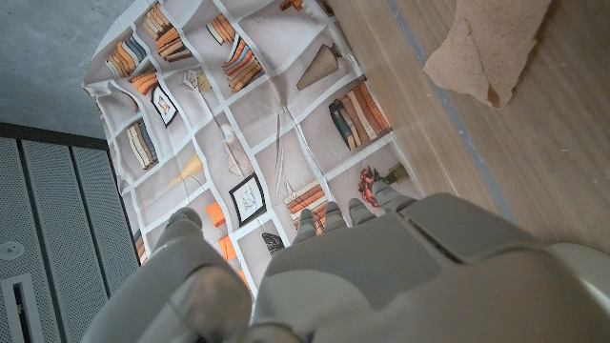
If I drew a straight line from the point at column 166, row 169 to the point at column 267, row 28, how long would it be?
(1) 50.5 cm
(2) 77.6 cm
(1)
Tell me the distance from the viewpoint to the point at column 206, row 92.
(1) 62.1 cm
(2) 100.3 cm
(1)
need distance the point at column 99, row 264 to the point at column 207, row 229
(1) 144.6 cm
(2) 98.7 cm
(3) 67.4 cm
(2)
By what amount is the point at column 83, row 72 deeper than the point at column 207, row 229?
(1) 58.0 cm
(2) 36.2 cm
(2)
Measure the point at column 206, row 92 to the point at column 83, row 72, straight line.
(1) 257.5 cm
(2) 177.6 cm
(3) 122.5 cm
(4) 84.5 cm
(4)
